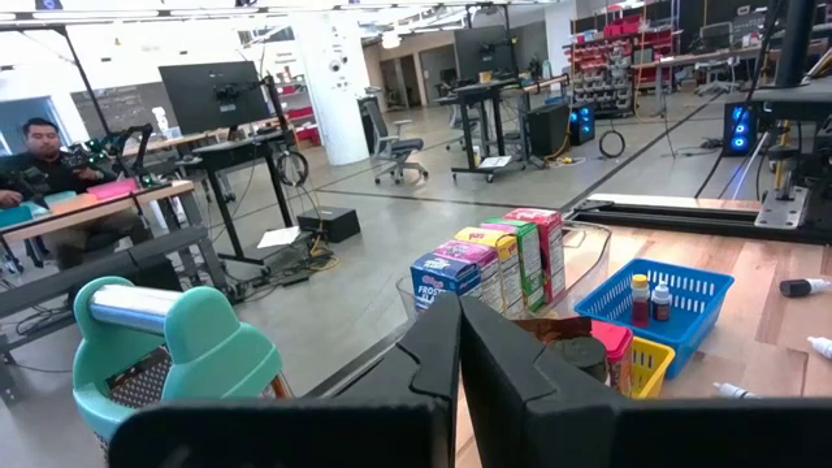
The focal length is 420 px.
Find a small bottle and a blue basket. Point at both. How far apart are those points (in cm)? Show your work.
Small bottle: pixel (659, 299), depth ≈ 48.5 cm
Blue basket: pixel (697, 286), depth ≈ 47.8 cm
Offset across the image ≈ 4.3 cm
Depth offset = 48.5 - 47.8 = 0.7 cm
Straight-line distance = √(offset across the image² + depth offset²) = √(4.3² + 0.7²) = 4.4 cm
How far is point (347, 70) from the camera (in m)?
4.366
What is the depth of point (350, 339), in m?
1.727
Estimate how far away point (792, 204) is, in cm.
60.6
